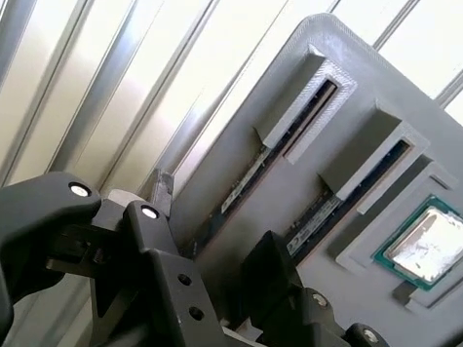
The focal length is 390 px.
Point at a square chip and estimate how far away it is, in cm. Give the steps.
Position in the image: (436, 237)
Edges: (400, 275), (460, 215)
Apparent size = √((460 − 400)² + (275 − 215)²) = 85 px
Actual size ≈ 3.6 cm
Depth = focal length × actual size / apparent size = 390 × 3.6 / 85 = 16.5 cm
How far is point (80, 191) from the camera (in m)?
0.106
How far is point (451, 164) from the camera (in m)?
0.162
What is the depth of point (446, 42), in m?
0.148
